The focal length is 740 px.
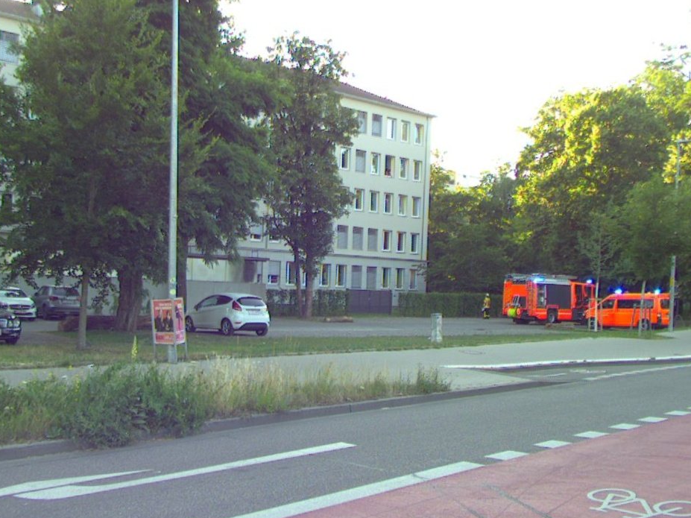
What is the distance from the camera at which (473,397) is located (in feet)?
40.7

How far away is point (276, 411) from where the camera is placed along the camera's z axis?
961 centimetres

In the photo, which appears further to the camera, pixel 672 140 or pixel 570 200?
pixel 570 200

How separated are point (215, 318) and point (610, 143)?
43.2 metres

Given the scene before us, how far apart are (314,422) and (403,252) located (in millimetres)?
59512

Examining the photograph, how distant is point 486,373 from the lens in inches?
600

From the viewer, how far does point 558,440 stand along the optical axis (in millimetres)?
8723

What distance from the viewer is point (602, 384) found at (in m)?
15.4

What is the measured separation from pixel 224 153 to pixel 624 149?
45.3 metres

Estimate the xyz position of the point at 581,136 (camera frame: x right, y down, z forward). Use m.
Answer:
(18.51, -9.41, 64.36)

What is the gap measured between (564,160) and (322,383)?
57242 millimetres

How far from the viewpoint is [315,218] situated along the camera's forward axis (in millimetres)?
45562

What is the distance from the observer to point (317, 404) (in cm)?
1028

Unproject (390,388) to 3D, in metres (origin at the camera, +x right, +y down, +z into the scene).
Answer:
(0.70, 2.00, 11.98)

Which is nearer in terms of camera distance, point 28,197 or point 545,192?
point 28,197

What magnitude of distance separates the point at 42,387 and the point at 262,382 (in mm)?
3091

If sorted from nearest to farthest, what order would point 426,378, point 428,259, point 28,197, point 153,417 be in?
point 153,417 < point 426,378 < point 28,197 < point 428,259

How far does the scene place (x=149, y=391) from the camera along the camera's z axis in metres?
8.30

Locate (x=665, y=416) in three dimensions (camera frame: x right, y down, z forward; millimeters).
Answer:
(4288, 2093, 10859)

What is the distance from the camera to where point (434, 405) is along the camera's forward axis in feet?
37.1

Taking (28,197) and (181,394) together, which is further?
(28,197)

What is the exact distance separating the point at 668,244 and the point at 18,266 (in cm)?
2550

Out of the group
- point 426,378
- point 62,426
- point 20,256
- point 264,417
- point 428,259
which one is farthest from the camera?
point 428,259
